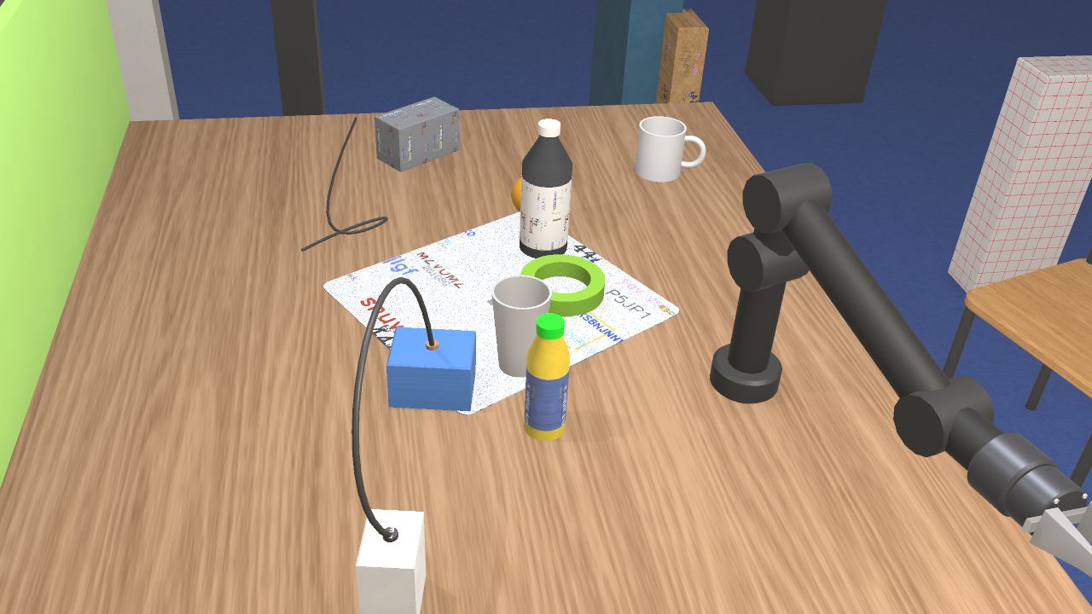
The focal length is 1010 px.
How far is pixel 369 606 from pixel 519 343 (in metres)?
0.385

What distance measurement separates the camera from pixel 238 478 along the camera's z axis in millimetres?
1064

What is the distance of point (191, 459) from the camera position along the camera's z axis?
3.557ft

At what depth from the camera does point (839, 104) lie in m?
4.279

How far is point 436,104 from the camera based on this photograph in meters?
1.673

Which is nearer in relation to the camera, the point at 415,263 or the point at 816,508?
the point at 816,508

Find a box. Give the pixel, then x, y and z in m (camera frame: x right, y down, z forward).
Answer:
(417, 133), at (-0.206, -0.279, 1.622)

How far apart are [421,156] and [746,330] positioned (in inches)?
27.88

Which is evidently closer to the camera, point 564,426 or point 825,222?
point 825,222

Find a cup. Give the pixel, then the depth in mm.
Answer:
(518, 320), 1159 mm

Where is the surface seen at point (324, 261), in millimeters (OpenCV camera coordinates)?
(-309, -64, 1411)

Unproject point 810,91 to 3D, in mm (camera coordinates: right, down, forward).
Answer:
(1104, -901, 4225)

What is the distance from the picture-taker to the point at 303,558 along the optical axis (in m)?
0.981

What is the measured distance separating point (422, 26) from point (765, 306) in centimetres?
399.3

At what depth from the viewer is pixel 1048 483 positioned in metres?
0.868

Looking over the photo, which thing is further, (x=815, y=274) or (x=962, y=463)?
(x=815, y=274)

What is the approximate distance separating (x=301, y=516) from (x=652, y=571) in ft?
1.171

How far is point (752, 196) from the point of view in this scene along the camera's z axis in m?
1.070

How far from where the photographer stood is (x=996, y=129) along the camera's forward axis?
9.592ft
